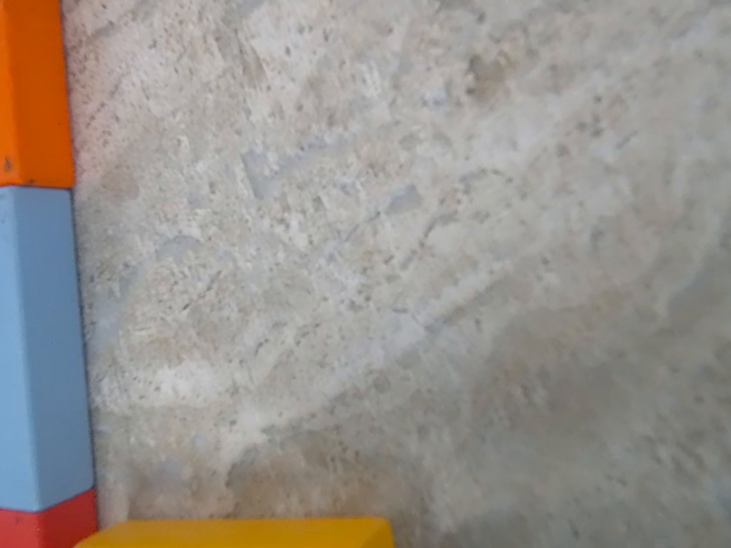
| the counter at pixel [625, 185] depth estimate | 0.09 m |
| depth to point [426, 434] | 0.10 m |
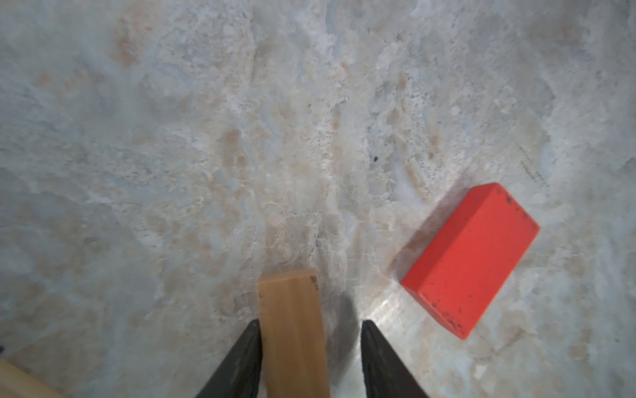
| point [133, 377] depth estimate | 0.09 m |
| depth to point [459, 91] | 0.12 m |
